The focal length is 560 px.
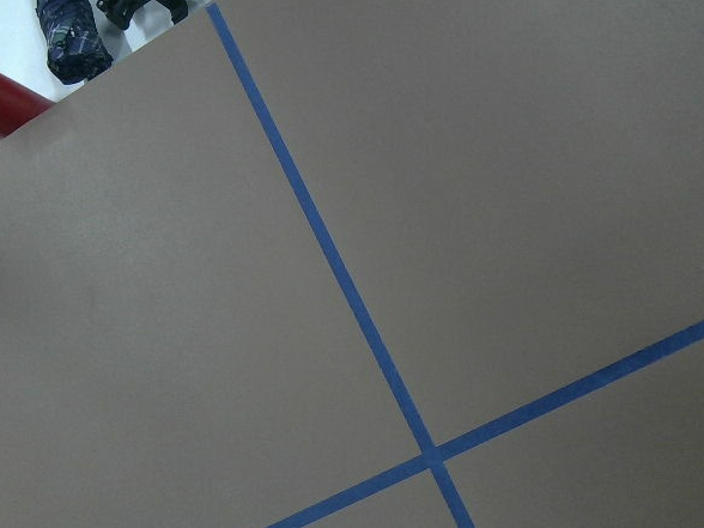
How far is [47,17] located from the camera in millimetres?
565

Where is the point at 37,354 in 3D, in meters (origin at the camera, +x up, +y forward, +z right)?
(-0.075, 0.458, -0.260)

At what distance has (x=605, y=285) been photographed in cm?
36.2

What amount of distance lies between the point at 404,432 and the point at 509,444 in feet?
0.226

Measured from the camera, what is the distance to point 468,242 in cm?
38.7

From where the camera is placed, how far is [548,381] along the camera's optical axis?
36.3 cm

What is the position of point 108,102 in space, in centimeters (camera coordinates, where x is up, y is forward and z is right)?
(13.9, 47.5, -20.9)

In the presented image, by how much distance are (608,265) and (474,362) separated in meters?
0.107

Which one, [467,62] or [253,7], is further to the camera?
[253,7]

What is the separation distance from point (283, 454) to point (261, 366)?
0.064 meters

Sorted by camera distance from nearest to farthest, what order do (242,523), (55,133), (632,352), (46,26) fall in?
1. (632,352)
2. (242,523)
3. (55,133)
4. (46,26)

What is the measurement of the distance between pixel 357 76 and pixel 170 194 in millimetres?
176

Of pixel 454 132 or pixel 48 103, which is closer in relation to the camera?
pixel 454 132

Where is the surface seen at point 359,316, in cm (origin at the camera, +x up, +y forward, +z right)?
(-3.8, 39.8, 0.6)

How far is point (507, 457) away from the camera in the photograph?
1.190 feet

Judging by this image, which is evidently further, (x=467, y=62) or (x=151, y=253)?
(x=151, y=253)

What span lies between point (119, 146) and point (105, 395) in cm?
20.5

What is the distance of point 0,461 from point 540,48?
529 mm

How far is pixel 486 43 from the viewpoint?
1.320ft

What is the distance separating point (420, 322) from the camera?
15.24 inches

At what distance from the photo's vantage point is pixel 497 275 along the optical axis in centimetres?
37.9

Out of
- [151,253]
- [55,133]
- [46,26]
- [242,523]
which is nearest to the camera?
[242,523]

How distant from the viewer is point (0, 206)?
48.8 centimetres
